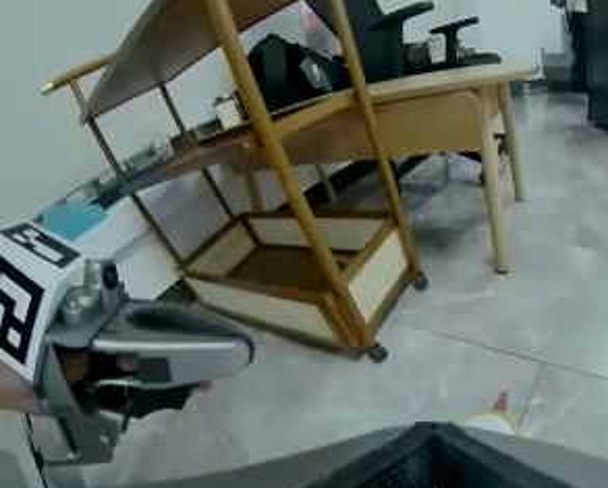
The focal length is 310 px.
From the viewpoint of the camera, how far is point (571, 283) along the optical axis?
1.709 feet

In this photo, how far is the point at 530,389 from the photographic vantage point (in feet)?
1.297

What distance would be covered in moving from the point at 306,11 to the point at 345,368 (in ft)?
5.876

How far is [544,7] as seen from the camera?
7.455ft

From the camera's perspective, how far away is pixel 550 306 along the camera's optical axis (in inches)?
19.92

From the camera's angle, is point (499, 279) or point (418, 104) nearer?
point (418, 104)

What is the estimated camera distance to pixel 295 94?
1380 mm

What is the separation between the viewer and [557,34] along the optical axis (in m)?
2.306

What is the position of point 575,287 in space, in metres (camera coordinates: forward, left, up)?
(0.507, -0.583, -0.091)

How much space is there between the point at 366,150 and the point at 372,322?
384mm

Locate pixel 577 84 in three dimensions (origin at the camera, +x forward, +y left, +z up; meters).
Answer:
(2.108, -2.473, 1.701)

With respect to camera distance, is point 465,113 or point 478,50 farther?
point 478,50

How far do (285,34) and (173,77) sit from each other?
895 mm

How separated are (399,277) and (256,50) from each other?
3.634 feet

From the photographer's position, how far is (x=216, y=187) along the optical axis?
1146mm

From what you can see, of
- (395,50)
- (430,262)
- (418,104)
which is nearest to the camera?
(418,104)

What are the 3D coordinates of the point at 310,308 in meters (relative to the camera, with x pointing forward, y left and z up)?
(0.596, -0.008, -0.119)

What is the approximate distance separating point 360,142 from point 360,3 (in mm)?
1121

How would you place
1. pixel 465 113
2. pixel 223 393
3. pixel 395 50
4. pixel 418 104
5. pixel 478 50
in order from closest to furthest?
pixel 465 113 → pixel 418 104 → pixel 223 393 → pixel 395 50 → pixel 478 50

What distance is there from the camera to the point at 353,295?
0.595m

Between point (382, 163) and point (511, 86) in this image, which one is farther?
point (511, 86)

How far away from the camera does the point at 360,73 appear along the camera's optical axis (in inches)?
21.00

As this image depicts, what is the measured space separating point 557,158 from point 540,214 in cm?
55.7
